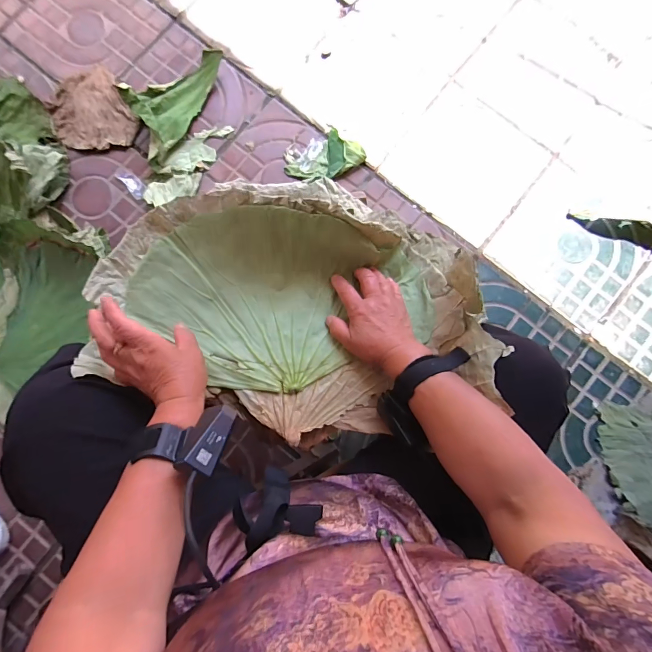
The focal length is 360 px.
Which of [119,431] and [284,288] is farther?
[284,288]

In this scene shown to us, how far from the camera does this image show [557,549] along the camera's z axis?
0.808 feet

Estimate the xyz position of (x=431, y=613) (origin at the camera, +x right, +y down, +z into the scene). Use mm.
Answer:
(59, 164, 198)

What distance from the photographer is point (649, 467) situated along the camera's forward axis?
75.2 cm

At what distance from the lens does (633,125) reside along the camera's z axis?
0.923 metres

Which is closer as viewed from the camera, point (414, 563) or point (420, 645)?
point (420, 645)

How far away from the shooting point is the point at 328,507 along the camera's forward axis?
1.169ft

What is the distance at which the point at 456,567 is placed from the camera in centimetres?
22.5

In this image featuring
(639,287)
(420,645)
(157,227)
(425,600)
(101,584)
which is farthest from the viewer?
(639,287)

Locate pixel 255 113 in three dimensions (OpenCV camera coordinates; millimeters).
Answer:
(-177, -514, 930)

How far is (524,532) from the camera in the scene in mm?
275

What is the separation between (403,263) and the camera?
1.700 ft

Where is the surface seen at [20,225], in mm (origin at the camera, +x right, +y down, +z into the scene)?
(-613, -196, 715)

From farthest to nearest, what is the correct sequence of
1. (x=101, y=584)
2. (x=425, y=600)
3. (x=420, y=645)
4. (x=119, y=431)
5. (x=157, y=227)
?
(x=157, y=227) → (x=119, y=431) → (x=101, y=584) → (x=425, y=600) → (x=420, y=645)

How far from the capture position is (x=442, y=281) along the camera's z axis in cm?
48.5

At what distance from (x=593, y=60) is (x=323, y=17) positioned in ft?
2.225

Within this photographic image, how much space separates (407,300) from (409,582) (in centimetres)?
35.6

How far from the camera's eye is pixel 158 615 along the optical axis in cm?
24.8

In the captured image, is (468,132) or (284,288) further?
(468,132)

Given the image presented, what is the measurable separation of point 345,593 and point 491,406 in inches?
8.92

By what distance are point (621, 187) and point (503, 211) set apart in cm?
24.8

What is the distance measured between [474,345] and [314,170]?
646mm

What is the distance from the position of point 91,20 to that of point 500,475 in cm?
138.8
